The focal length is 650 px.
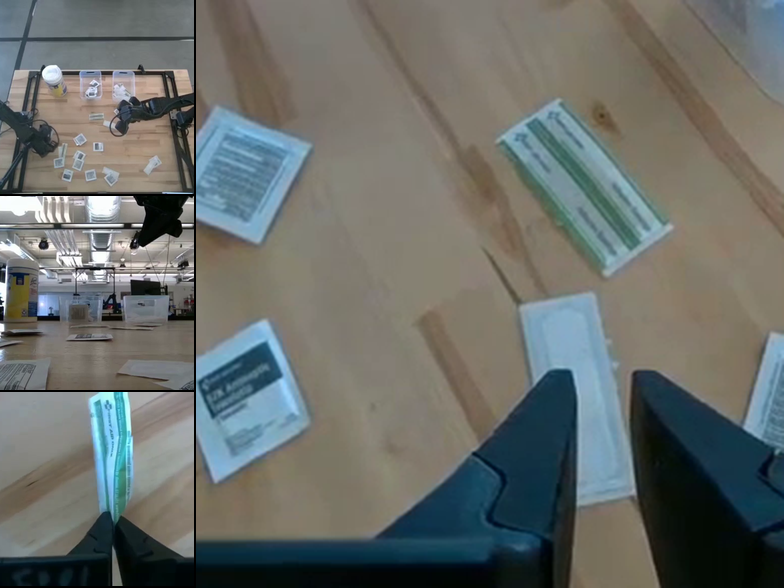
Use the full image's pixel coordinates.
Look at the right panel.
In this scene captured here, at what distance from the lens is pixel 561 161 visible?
31.2 cm

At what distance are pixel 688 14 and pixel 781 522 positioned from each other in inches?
12.76

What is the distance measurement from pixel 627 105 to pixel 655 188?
0.05 m

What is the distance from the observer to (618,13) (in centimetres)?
33.4

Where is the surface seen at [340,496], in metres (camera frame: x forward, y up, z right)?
(0.287, -0.087, -0.063)

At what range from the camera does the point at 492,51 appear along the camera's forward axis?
0.34m

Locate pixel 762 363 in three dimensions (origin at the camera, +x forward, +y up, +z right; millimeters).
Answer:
(272, -30, 118)

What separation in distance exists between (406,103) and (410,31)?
44 mm

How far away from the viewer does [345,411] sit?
297mm

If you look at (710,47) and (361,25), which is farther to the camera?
(361,25)

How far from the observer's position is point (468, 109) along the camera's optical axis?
33.1cm

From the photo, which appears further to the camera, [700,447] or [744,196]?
[744,196]

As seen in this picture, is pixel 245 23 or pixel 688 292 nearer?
pixel 688 292

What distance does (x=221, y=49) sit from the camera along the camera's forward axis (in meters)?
0.36

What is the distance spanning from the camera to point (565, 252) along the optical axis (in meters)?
0.30

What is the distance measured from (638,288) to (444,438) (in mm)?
108

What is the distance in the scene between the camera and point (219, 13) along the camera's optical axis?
37.2 cm

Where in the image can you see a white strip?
(587,371)
